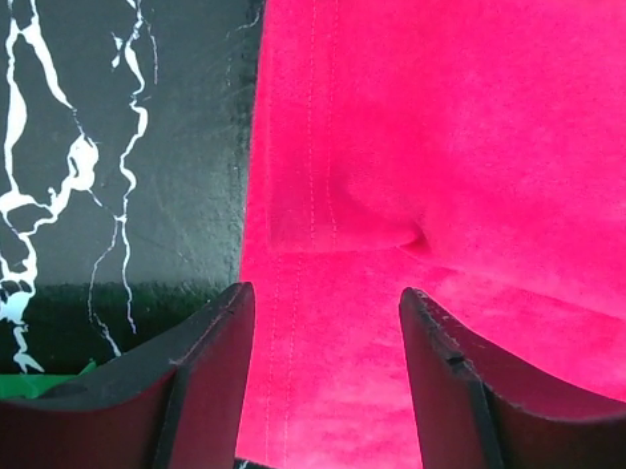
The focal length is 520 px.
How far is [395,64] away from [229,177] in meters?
0.070

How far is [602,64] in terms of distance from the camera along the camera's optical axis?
0.147 metres

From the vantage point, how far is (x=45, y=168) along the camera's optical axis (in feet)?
0.644

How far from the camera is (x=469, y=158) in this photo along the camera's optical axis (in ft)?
0.520

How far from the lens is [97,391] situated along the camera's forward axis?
74 millimetres

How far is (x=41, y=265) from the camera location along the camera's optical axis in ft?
0.689

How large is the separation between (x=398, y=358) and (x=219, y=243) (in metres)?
0.078

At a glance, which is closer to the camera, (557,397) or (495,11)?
(557,397)

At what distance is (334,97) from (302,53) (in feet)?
0.054

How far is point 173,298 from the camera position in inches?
8.12

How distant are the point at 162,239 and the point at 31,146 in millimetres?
59

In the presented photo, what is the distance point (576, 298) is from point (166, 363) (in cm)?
13.1

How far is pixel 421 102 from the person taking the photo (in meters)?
0.158

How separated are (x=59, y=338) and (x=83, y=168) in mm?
76

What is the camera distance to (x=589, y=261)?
0.518 ft

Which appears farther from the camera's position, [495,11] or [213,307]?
[495,11]

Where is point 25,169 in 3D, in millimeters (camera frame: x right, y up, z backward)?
(-108, 25, -198)

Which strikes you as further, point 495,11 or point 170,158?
point 170,158

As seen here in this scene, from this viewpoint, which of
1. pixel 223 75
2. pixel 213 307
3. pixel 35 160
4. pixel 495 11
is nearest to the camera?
pixel 213 307

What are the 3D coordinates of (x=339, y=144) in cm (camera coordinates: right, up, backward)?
(0.9, 2.9, -16.4)

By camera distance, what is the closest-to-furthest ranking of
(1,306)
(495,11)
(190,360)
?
(190,360) < (495,11) < (1,306)

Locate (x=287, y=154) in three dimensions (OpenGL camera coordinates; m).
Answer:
(-0.008, 0.026, -0.167)

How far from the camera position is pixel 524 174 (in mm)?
158
